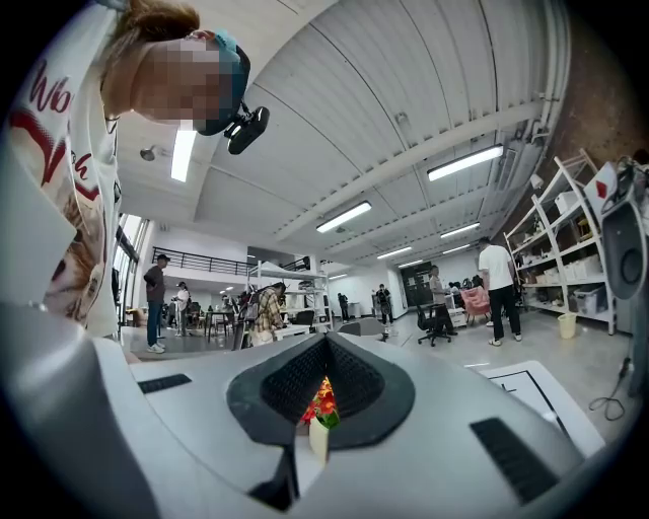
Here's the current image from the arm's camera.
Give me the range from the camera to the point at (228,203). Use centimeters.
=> Around 250.7 cm
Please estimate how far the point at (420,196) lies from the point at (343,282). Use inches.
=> Around 138.0 in
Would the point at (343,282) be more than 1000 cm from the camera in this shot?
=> No
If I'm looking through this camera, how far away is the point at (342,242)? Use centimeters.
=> Around 487.1 cm
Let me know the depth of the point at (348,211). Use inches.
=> Around 102.5 in
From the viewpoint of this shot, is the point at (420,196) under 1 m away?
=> No
